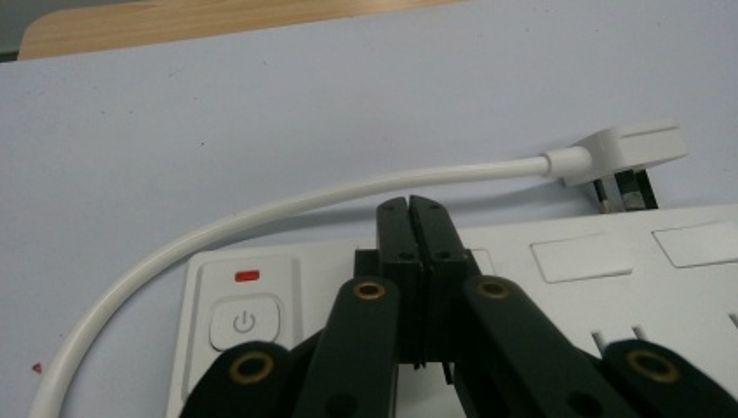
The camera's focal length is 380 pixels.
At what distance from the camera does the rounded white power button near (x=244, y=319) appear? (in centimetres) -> roughly 10.2 cm
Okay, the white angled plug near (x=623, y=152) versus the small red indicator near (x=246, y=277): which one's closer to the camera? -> the small red indicator
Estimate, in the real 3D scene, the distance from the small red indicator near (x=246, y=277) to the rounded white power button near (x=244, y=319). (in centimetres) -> roughly 1.2 cm
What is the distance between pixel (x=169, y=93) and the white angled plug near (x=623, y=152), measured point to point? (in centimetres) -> roughly 20.6 cm
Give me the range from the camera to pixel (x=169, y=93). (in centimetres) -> roughly 19.1 cm
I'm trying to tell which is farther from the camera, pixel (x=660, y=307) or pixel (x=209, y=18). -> pixel (x=209, y=18)
